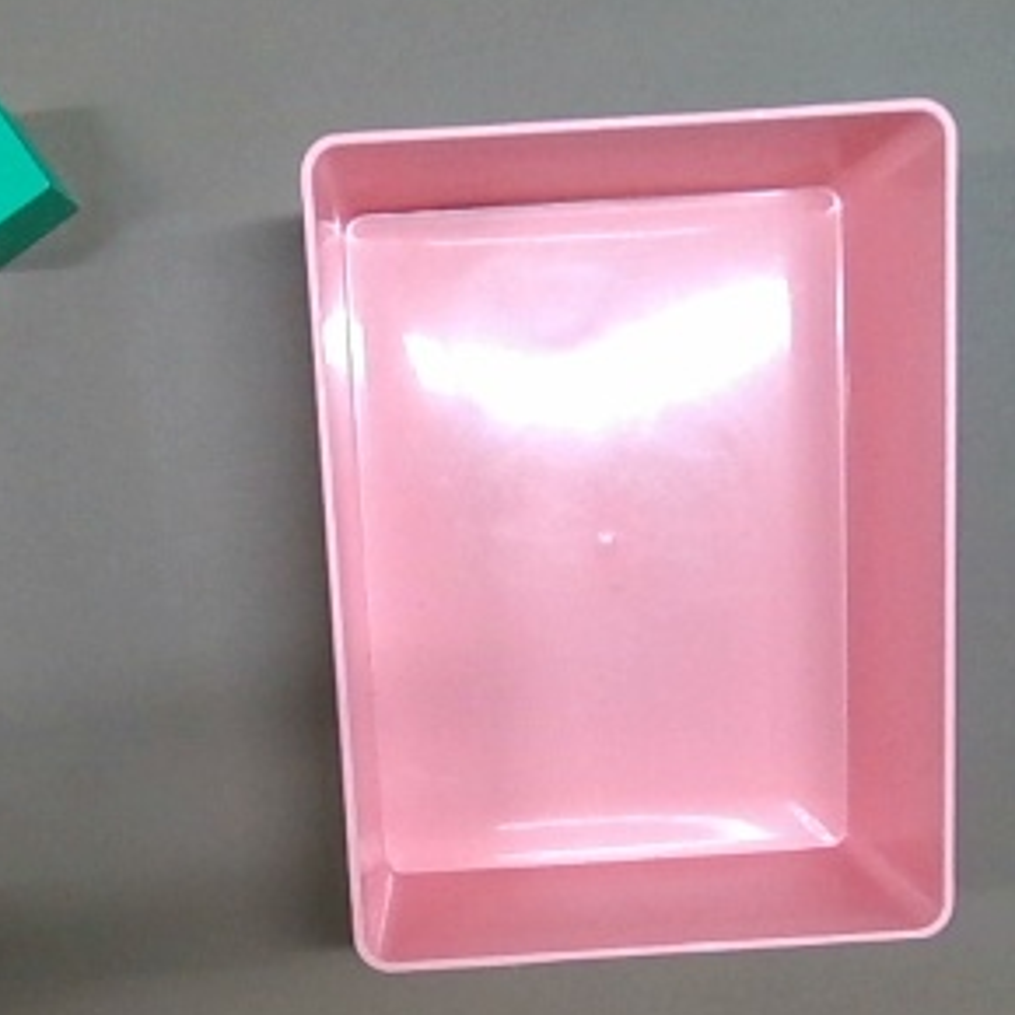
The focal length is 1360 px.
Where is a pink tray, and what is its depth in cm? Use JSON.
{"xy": [638, 358], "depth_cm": 60.4}
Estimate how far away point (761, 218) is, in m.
0.591
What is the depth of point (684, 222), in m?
0.592
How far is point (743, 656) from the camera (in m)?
0.631
